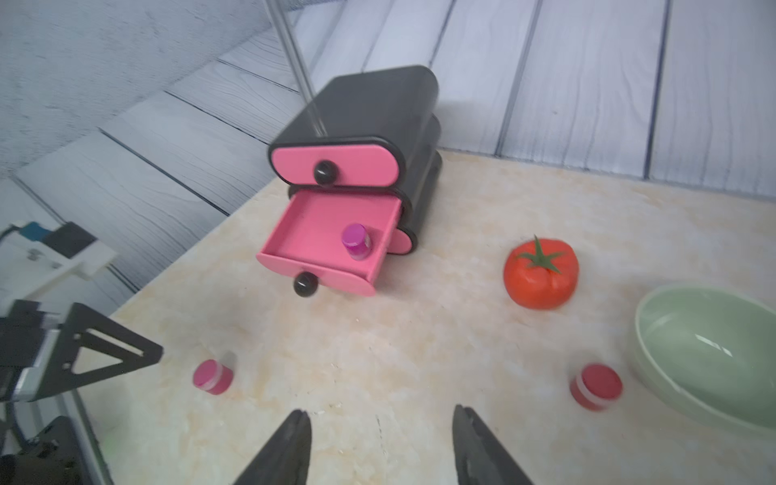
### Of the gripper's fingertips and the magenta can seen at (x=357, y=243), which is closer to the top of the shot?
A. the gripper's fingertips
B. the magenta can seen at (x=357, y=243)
B

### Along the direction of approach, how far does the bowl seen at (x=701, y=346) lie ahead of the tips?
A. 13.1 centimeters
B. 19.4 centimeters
A

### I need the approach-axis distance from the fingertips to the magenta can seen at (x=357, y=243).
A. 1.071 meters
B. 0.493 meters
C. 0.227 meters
C

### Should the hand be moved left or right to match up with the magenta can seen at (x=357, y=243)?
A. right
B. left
B

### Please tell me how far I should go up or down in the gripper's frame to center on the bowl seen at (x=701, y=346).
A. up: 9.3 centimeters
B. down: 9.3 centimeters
B

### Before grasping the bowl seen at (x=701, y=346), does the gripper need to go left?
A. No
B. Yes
A

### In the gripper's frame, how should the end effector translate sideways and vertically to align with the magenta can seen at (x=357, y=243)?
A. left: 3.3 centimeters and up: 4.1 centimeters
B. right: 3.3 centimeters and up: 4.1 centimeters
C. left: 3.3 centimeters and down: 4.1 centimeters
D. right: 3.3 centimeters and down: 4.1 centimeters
C

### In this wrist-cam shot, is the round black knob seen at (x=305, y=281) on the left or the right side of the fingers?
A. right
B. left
B

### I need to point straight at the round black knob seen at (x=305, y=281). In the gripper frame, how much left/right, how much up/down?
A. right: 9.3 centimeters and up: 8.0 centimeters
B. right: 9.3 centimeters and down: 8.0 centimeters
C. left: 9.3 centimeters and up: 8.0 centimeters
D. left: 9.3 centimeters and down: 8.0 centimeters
D

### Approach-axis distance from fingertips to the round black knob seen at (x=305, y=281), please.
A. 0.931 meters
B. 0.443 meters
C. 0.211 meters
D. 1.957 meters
C

